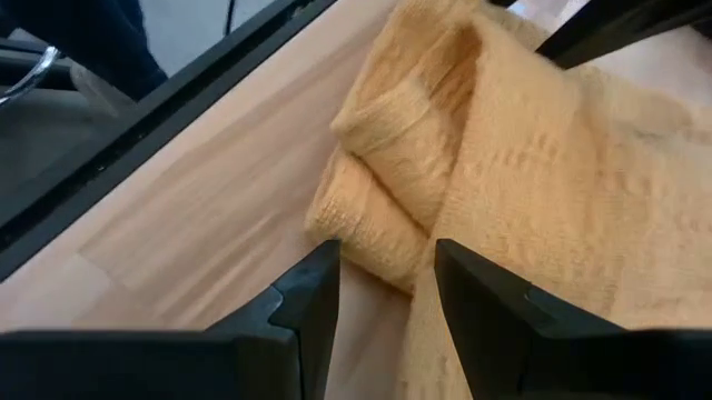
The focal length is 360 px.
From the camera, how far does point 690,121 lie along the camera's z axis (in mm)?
188

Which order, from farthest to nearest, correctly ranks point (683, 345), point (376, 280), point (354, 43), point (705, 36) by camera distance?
point (705, 36) > point (354, 43) > point (376, 280) > point (683, 345)

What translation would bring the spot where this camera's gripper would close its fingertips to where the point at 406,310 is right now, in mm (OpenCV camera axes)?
(8, 21, 19)

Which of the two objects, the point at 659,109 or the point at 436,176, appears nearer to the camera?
the point at 436,176

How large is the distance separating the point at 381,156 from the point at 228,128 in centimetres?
5.7

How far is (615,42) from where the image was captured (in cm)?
14.1

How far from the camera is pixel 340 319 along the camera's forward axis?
0.12 meters

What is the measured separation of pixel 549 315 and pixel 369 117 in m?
0.08

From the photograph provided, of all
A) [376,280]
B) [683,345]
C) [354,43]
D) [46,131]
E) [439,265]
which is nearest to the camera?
[683,345]

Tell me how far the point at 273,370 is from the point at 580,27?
6.37 inches

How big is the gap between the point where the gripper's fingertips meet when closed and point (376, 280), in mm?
23

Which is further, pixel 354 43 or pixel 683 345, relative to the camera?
pixel 354 43

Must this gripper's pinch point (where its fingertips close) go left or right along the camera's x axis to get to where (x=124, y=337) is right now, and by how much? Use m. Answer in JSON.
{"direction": "left", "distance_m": 0.033}

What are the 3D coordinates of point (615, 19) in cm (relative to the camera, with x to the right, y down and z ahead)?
(9.5, -6.6, 13.0)

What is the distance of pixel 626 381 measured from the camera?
0.04m

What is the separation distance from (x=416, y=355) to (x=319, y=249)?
48mm

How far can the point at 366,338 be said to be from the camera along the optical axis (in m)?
0.12

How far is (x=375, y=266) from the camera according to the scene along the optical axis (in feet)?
0.40

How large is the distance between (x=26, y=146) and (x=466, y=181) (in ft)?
3.28

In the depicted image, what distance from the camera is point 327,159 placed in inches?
5.43

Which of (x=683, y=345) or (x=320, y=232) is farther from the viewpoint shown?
(x=320, y=232)

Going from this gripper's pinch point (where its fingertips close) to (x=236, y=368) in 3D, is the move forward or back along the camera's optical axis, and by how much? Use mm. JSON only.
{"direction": "back", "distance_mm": 75}

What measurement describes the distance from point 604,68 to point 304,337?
0.23 meters

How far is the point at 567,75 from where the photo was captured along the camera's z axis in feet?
0.51

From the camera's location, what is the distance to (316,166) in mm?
136

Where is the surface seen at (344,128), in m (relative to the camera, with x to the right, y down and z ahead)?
(-0.004, -0.025, 0.125)

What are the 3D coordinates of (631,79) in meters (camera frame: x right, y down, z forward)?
(0.158, -0.069, 0.204)
